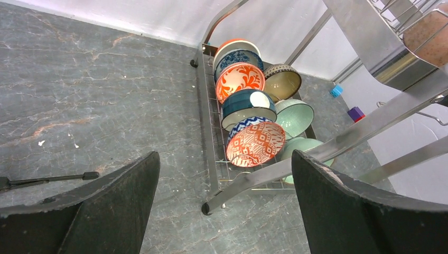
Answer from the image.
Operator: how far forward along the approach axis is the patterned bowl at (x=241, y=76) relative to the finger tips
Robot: around 13.0 in
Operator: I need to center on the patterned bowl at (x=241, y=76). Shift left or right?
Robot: right
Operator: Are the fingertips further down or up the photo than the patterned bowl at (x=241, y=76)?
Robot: down
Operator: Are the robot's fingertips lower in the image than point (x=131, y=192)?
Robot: no
